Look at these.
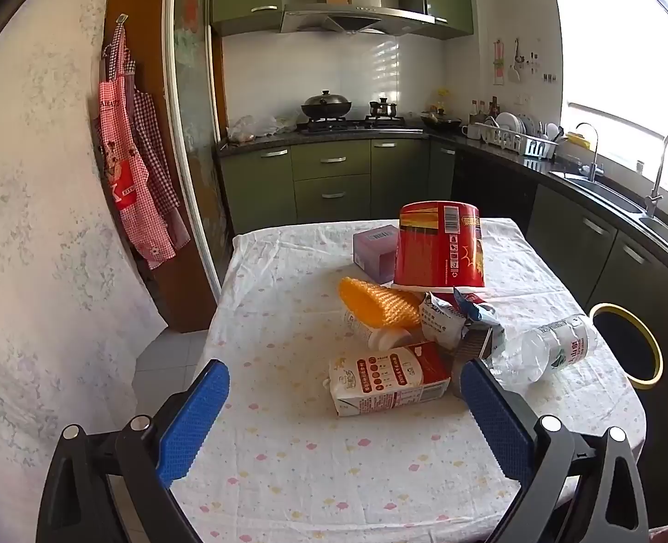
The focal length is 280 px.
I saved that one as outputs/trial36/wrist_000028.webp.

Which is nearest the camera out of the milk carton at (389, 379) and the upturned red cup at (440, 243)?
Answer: Pretty sure it's the milk carton.
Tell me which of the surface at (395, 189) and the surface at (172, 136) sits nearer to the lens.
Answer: The surface at (172, 136) is in front.
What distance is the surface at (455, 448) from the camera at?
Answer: 21.4 cm or so.
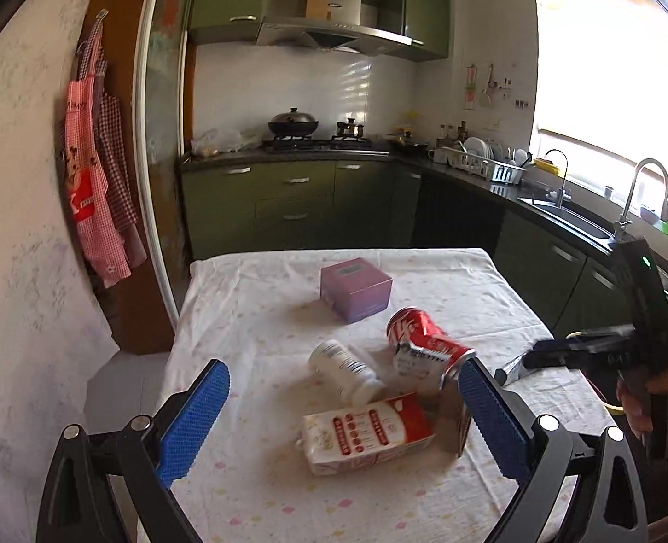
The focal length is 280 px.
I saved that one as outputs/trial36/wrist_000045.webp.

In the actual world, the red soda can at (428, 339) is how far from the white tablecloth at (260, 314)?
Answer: 24.1 cm
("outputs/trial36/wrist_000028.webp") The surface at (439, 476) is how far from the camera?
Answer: The surface at (439, 476) sits about 19.2 cm away.
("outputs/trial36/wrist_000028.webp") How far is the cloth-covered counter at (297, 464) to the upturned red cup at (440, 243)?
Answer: Straight line: 27.5 cm.
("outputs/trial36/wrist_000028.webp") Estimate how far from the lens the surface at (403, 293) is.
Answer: It's about 32.8 cm away.
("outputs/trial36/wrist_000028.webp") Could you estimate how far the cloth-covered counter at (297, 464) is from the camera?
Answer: The cloth-covered counter at (297, 464) sits about 21.5 cm away.
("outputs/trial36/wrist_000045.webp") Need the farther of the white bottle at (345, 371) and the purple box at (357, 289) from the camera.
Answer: The purple box sits farther back.
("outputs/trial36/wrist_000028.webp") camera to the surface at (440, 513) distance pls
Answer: Looks like 16.2 cm.
